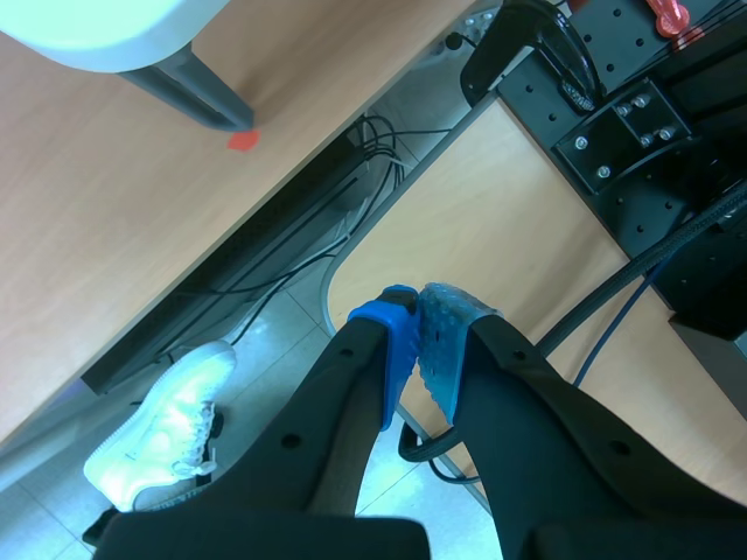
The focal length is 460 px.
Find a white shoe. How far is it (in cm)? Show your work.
Pixel: (156, 448)
Edge pixels: (115, 504), (232, 373)
Size in the image = √((232 - 115)² + (504 - 373)²) = 176 px
Real size ≈ 25.7 cm
Distance from the camera = focal length · real size / size in the image = 460 · 25.7 / 176 = 67.2 cm
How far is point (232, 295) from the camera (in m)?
0.703
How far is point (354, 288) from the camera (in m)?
0.402
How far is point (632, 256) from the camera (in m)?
0.389
